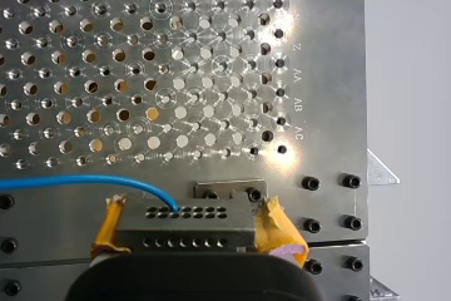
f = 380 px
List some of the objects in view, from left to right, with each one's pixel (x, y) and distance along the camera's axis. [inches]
- black bolt: [8, 246]; 10.2 in
- black bolt: [13, 287]; 10.3 in
- black bolt: [254, 195]; 10.3 in
- black bolt: [311, 225]; 10.6 in
- black bolt: [312, 183]; 10.6 in
- black bolt: [313, 266]; 10.7 in
- black bolt: [351, 181]; 10.6 in
- black bolt: [353, 223]; 10.8 in
- black bolt: [353, 264]; 10.7 in

